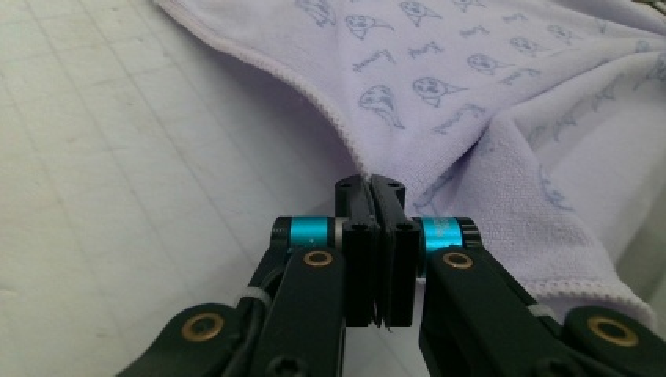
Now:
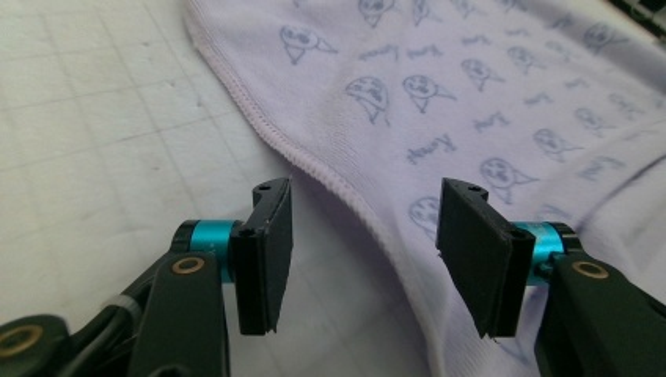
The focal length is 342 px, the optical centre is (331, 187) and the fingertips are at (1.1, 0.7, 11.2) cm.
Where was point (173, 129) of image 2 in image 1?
[143, 74]
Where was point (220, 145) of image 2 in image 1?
[185, 85]
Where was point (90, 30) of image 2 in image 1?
[63, 0]
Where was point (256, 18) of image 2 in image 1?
out of view
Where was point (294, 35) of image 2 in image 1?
out of view
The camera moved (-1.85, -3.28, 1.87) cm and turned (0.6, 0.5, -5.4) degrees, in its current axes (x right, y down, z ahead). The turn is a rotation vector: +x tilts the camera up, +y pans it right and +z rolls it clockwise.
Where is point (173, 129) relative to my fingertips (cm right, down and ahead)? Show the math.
Match in image 1: (143, 74)
Lens distortion: small
With the camera's turn undone = (143, 74) rotated by (-0.6, -0.5, 5.4) degrees = (151, 60)
Shift in y = 60 - 129 = -69 px
Pixels from centre = 60 - 187 = -127 px
Depth = (focal length · move down - pixels from centre · move ahead) / shift = (342 · (-3.28) - (-127) · 1.87) / (-69) = (-1121.76 - (-237.49)) / (-69) = -884.27 / (-69) = 12.8 cm
Right of the camera = (x - centre x) · depth / focal length = (173 - 331) · 12.8 / 342 = -5.9 cm
Down from the camera = (y - centre y) · depth / focal length = (129 - 187) · 12.8 / 342 = -2.2 cm
Offset = (right, down, depth) - fingertips = (-5.9, -2.2, 12.8) - (1.1, 0.7, 11.2) = (-7.0, -2.9, 1.6) cm
Would the fingertips close on that exact spot? no
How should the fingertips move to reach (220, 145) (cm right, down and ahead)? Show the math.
Match in image 1: (185, 85)
Lens distortion: small
With the camera's turn undone = (185, 85) rotated by (-0.6, -0.5, 5.4) degrees = (192, 75)
Shift in y = 75 - 145 = -70 px
Pixels from centre = 75 - 187 = -112 px
Depth = (focal length · move down - pixels from centre · move ahead) / shift = (342 · (-3.28) - (-112) · 1.87) / (-70) = (-1121.76 - (-209.44)) / (-70) = -912.32 / (-70) = 13.0 cm
Right of the camera = (x - centre x) · depth / focal length = (220 - 331) · 13.0 / 342 = -4.2 cm
Down from the camera = (y - centre y) · depth / focal length = (145 - 187) · 13.0 / 342 = -1.6 cm
Offset = (right, down, depth) - fingertips = (-4.2, -1.6, 13.0) - (1.1, 0.7, 11.2) = (-5.3, -2.3, 1.8) cm
Would the fingertips close on that exact spot? no
